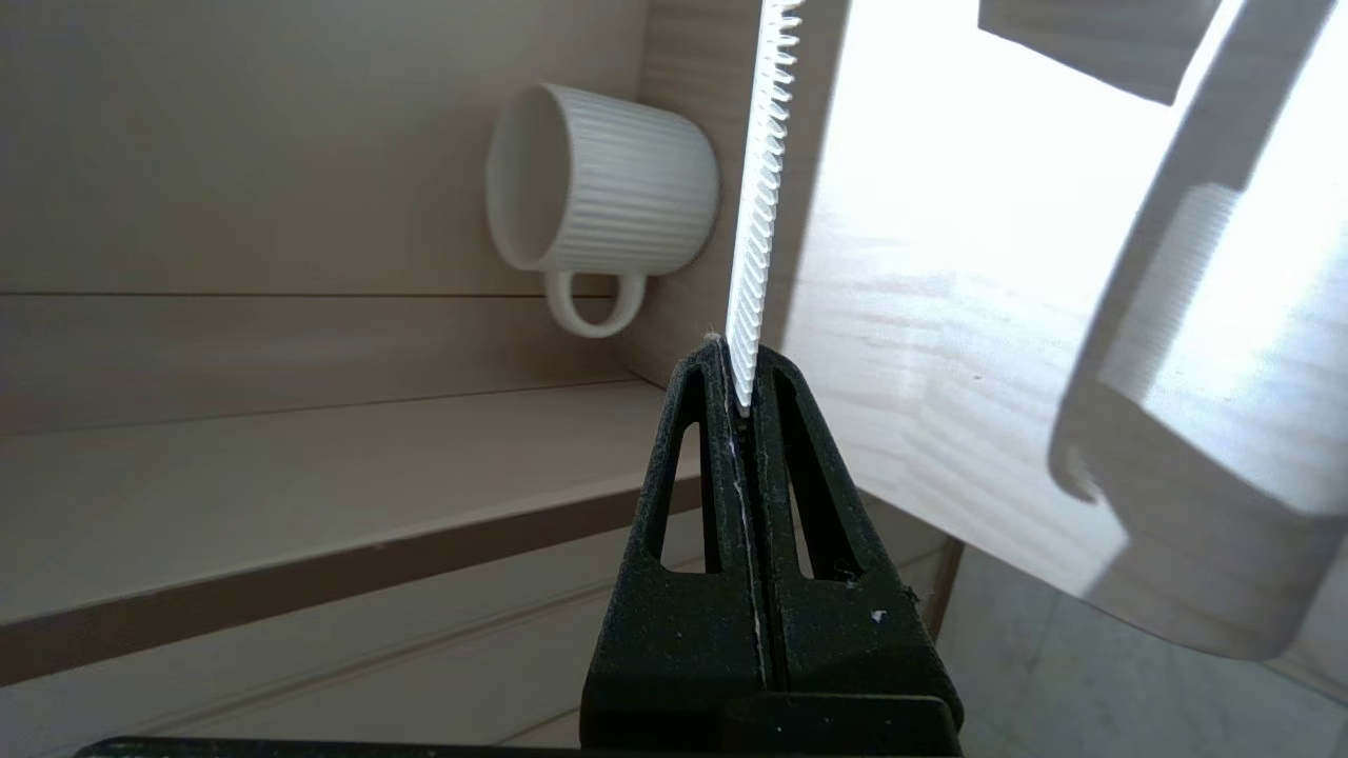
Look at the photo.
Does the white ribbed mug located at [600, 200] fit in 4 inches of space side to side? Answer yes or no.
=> No.
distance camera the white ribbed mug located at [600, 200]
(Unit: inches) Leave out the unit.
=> 12.9
